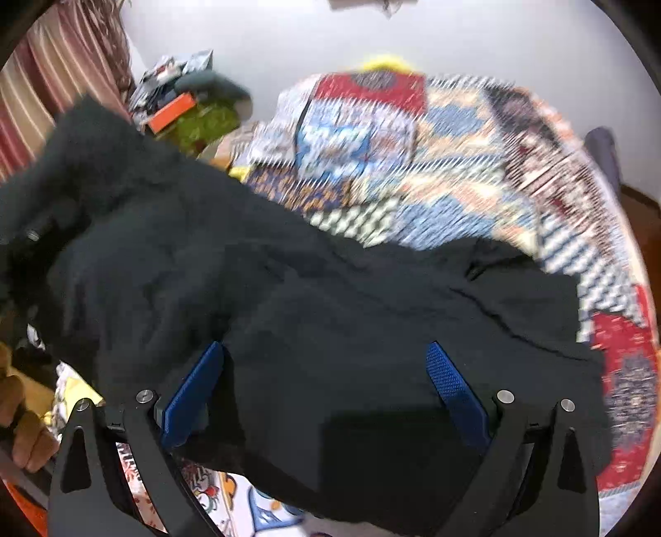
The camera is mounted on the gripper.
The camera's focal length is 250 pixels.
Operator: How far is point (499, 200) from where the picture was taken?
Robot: 237 mm
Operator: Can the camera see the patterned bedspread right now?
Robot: yes
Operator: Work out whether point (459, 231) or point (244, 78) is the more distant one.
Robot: point (244, 78)
